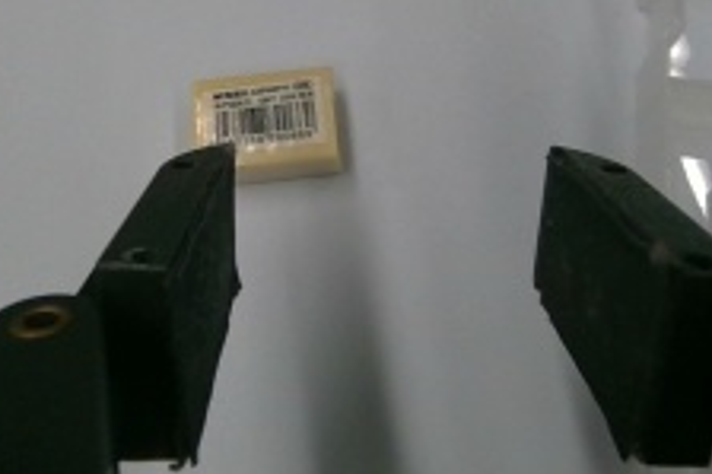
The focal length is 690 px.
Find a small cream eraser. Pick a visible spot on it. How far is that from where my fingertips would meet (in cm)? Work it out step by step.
Where the fingertips would meet: pixel (374, 186), depth ≈ 11.2 cm
Small cream eraser: pixel (268, 112), depth ≈ 15.5 cm
Ahead = object depth - fingertip depth = 15.5 - 11.2 = 4.3 cm
Right of the fingertips ≈ -2.0 cm
Down from the fingertips ≈ -1.4 cm
Total distance = √(ahead² + right² + down²) = √(4.3² + (-2.0)² + (-1.4)²) = 4.9 cm
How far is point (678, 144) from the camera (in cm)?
15.9
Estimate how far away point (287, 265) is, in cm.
15.5
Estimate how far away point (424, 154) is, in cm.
16.3
